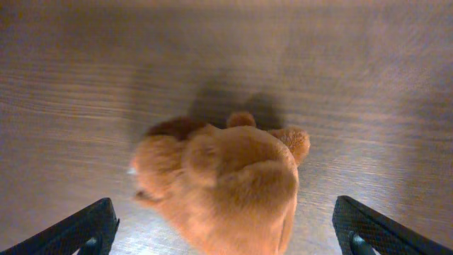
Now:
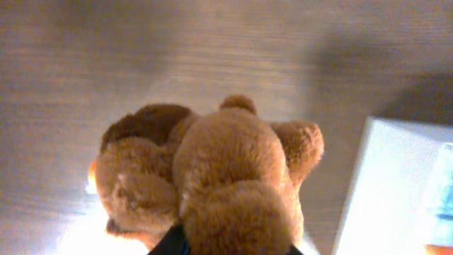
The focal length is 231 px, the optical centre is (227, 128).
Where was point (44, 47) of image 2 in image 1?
[95, 86]
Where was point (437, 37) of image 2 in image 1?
out of view
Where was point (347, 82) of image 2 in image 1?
[442, 136]
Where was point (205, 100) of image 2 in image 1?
hidden
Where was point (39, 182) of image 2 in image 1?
hidden
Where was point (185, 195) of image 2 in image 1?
moved
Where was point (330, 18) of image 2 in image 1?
[415, 60]
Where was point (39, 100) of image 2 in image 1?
[82, 138]
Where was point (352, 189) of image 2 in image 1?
out of view
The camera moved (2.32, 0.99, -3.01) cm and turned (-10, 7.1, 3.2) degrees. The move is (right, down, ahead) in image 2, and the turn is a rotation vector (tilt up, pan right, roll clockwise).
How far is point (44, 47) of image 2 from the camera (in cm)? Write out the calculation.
Same point in image 1: (95, 86)
Lens distortion: small
Corrected for the turn = (95, 86) rotated by (10, -7.1, -3.2) degrees = (42, 46)
Shift in x = 42 - 44 = -2 px, too small to triangulate
Depth ≈ 23.0 cm
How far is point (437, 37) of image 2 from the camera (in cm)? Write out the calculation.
Same point in image 1: out of view, so can't triangulate
Depth ≈ 20.1 cm
